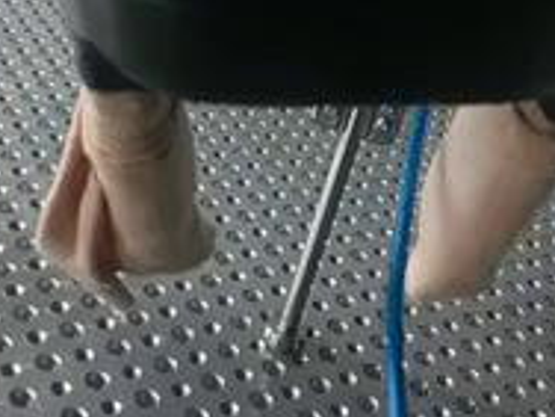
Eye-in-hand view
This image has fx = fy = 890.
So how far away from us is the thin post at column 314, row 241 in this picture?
351 mm
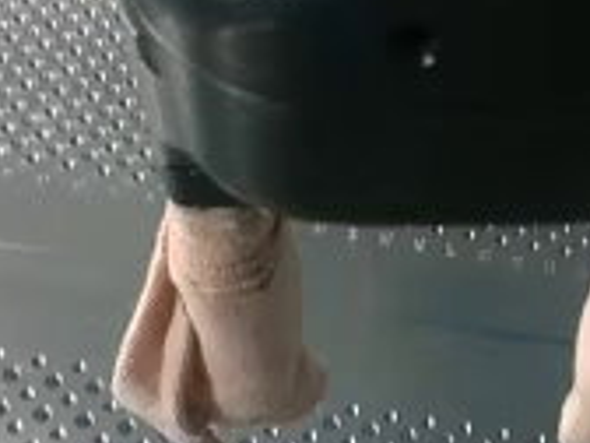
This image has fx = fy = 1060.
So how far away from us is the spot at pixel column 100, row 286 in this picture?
579 mm
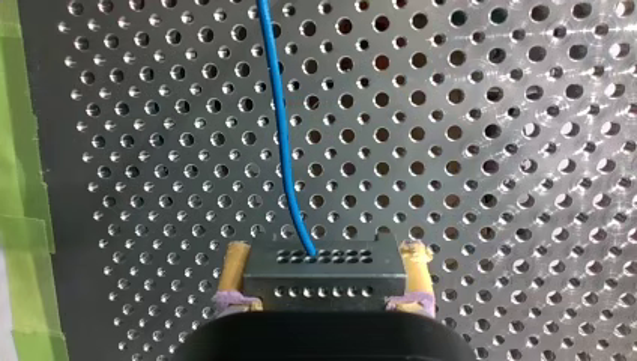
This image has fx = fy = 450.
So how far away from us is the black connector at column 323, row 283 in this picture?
123 mm
